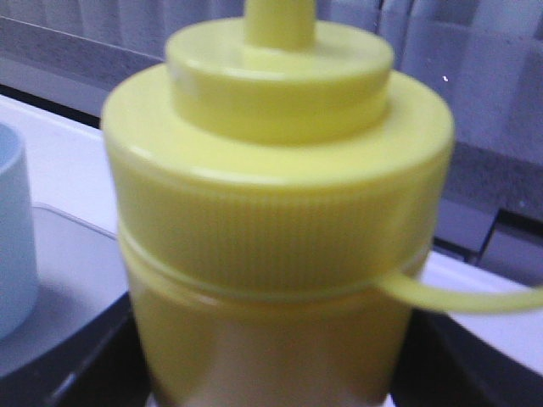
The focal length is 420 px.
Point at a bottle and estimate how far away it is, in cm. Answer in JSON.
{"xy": [280, 211], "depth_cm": 5.6}
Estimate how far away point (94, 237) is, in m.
0.254
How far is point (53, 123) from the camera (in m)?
0.464
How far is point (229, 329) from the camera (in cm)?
6.8
